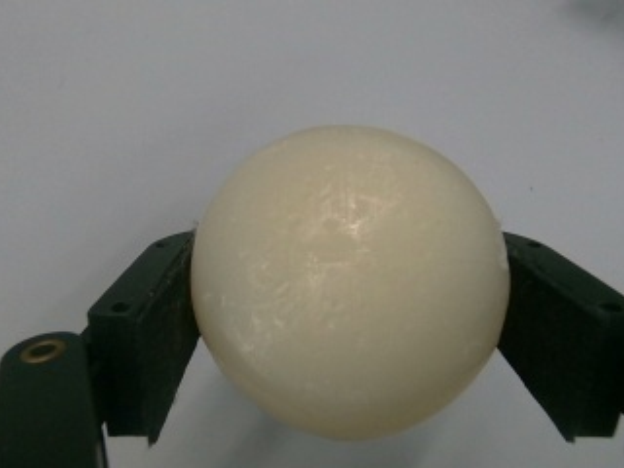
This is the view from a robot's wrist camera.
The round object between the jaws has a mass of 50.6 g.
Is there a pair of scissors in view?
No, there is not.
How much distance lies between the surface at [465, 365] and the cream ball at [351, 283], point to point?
approximately 2.4 centimeters
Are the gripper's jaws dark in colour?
Yes, the gripper's jaws are dark in colour.
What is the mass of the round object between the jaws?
50.6 g
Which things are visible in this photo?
A round cream-coloured object, dark gripper jaws and a pale, plain surface are visible.
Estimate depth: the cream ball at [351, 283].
approximately 7.1 centimeters
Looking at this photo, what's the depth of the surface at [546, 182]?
approximately 18.2 centimeters
